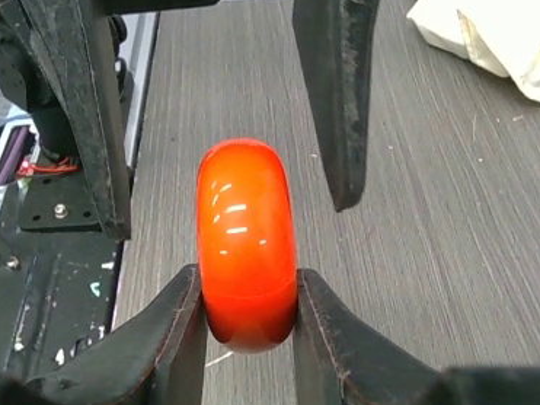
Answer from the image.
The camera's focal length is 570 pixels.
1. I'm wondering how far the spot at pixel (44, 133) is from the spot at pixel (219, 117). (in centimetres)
15.3 centimetres
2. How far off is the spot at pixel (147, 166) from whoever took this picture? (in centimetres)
48.4 centimetres
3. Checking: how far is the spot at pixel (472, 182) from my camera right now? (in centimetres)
45.4 centimetres
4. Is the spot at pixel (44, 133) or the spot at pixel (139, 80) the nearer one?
The spot at pixel (44, 133)
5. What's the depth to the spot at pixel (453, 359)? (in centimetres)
35.4 centimetres
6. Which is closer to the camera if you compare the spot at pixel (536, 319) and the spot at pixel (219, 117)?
The spot at pixel (536, 319)
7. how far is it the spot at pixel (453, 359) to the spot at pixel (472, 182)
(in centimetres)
15.7 centimetres
